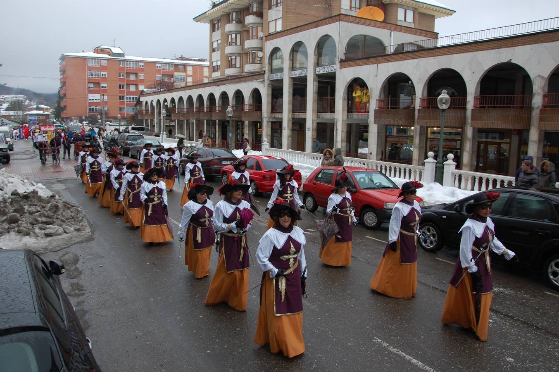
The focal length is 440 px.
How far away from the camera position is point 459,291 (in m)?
5.82

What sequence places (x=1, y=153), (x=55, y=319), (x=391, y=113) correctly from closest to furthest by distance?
(x=55, y=319) → (x=391, y=113) → (x=1, y=153)

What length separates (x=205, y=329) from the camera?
5844mm

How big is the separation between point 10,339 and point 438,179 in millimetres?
15835

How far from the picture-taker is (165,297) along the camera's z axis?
695 cm

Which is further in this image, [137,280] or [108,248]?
[108,248]

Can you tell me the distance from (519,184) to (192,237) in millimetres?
8830

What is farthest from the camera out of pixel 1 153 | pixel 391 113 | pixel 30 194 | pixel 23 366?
pixel 1 153

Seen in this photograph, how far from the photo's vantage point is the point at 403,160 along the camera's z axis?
26.0m

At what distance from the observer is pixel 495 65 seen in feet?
65.3

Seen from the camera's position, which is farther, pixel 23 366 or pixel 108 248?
pixel 108 248

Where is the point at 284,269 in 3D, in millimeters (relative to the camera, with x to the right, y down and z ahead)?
(52, 948, 5012)

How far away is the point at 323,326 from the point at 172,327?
2039 mm

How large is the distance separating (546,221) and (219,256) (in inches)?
223

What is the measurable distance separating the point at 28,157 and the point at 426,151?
96.8 feet

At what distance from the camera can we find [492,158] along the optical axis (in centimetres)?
2280

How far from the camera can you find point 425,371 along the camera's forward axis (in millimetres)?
4848

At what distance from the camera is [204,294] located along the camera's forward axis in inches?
278

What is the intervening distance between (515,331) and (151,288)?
217 inches

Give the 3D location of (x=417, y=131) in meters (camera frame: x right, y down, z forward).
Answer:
(7.31, -2.89, 23.25)

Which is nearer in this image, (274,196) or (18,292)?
(18,292)

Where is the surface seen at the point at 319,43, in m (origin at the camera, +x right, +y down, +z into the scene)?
(2.69, -9.59, 29.56)

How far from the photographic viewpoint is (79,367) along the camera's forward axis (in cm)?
317
